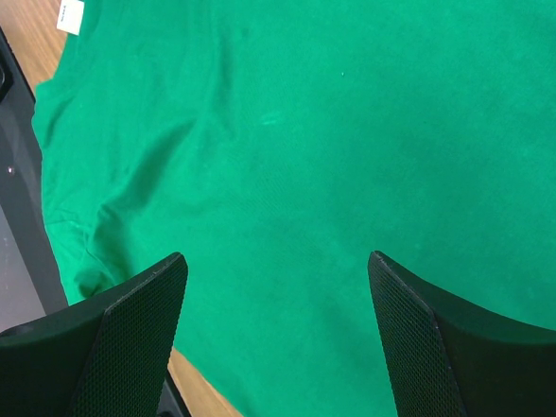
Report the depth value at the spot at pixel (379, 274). The spot at pixel (379, 274) sits about 132 mm away.
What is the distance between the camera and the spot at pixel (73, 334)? 75 mm.
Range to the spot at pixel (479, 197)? 203 mm, roughly.
